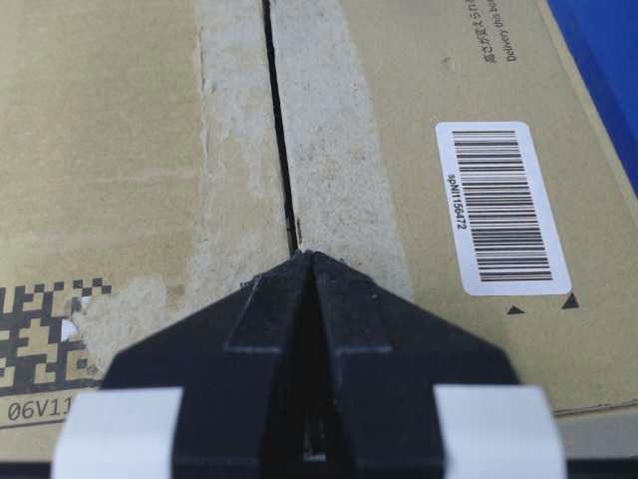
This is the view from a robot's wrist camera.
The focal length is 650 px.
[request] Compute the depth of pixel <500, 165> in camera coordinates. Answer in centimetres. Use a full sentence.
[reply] From the lens, pixel <500, 165> is about 19.1 centimetres away.
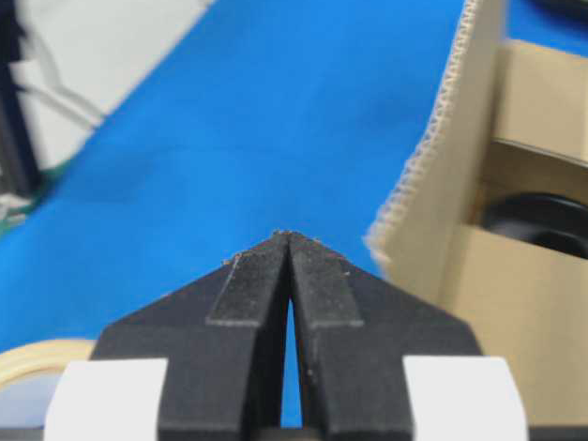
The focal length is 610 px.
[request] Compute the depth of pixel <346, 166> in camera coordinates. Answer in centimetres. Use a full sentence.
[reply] From the lens, pixel <346, 166> is about 40.6 centimetres away.
